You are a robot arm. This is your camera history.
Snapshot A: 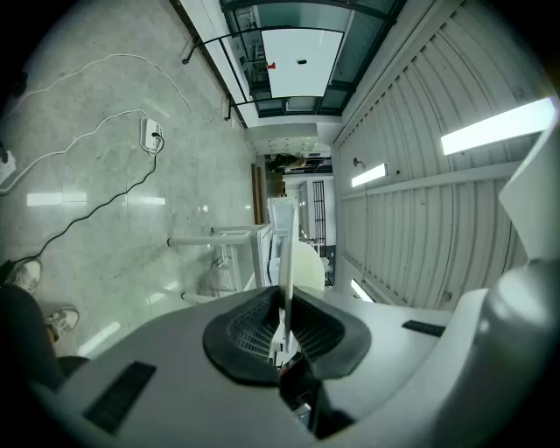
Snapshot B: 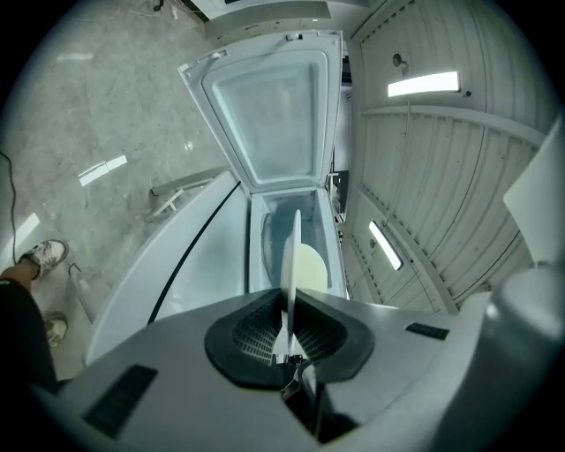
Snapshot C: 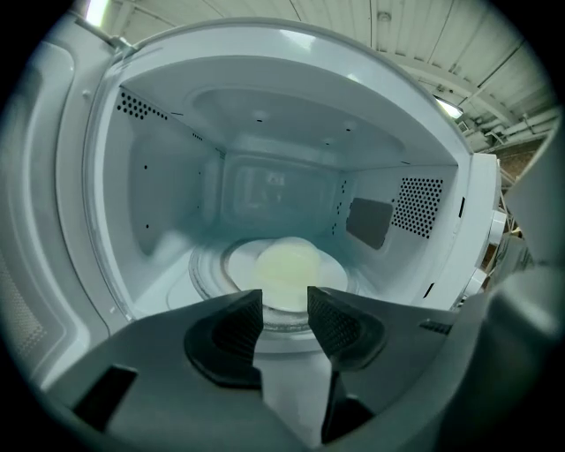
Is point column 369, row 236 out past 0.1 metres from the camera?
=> Yes.
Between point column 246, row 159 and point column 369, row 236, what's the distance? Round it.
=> 0.3 metres.
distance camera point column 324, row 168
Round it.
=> 0.3 metres.
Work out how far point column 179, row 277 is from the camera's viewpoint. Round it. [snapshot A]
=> 0.8 metres.
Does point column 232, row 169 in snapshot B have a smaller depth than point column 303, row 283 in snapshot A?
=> No.
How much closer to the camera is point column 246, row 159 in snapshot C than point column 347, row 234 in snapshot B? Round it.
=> 3.4 metres.
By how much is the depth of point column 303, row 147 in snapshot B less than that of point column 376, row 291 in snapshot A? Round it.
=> 1.7 metres.
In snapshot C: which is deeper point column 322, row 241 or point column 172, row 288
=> Point column 322, row 241.
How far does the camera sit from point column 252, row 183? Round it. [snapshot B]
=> 0.4 metres.
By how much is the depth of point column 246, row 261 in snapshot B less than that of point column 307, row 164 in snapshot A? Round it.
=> 3.7 metres.
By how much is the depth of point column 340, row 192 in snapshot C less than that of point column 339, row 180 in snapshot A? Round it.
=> 3.2 metres.
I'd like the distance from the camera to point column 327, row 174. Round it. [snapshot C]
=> 0.3 metres.
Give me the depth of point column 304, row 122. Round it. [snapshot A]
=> 2.5 metres.
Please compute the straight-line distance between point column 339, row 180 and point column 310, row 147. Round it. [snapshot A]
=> 1.3 metres.
